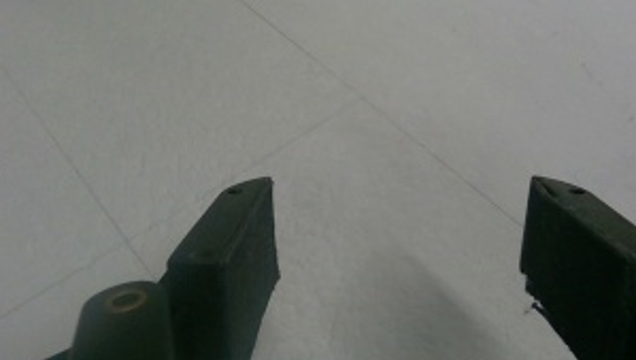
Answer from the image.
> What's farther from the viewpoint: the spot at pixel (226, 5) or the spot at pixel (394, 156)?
The spot at pixel (226, 5)
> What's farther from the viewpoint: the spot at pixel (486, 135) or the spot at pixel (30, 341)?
The spot at pixel (486, 135)
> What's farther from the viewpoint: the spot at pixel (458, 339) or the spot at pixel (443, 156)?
The spot at pixel (443, 156)
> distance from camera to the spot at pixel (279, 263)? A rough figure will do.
13 centimetres
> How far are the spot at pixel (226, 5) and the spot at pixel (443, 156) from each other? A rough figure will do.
12 centimetres
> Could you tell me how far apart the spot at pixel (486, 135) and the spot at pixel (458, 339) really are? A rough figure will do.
8 centimetres
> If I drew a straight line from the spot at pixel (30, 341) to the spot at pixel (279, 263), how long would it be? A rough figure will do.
6 centimetres
